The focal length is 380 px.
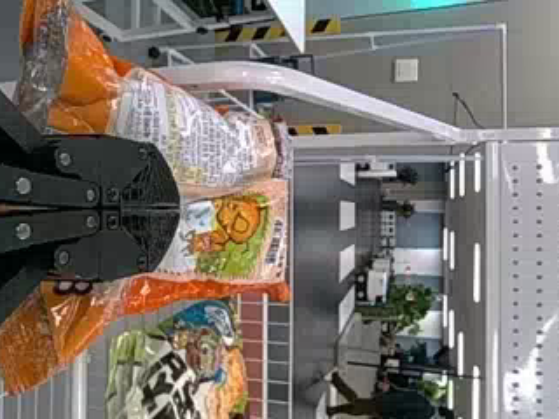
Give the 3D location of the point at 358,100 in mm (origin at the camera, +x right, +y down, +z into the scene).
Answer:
(70, -96, 327)

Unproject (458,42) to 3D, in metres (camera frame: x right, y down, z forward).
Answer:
(0.937, -0.873, 1.902)

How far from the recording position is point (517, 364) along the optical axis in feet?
1.41

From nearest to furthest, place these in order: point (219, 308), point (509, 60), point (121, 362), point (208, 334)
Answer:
point (121, 362)
point (208, 334)
point (219, 308)
point (509, 60)

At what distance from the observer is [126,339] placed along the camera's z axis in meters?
0.33

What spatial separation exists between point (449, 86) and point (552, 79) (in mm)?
479

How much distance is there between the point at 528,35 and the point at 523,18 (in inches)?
3.72

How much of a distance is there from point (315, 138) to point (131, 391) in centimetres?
35.3

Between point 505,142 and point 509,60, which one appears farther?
point 509,60

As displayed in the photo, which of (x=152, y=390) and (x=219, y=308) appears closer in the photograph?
(x=152, y=390)

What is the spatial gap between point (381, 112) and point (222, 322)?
0.29 m

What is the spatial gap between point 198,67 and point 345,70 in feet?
6.58

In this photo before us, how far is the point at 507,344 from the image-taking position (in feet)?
1.42

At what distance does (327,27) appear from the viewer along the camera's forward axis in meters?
2.11

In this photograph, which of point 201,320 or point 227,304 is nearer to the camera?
point 201,320

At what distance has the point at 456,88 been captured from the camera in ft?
6.29

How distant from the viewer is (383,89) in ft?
6.71

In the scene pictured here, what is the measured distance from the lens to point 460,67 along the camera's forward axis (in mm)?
1905

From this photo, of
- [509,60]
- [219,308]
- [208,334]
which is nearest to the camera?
[208,334]

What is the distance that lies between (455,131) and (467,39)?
5.970ft

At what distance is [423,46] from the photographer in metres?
1.96

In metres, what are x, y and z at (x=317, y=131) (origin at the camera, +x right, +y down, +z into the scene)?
(0.218, -0.444, 2.154)

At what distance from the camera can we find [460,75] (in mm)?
1906
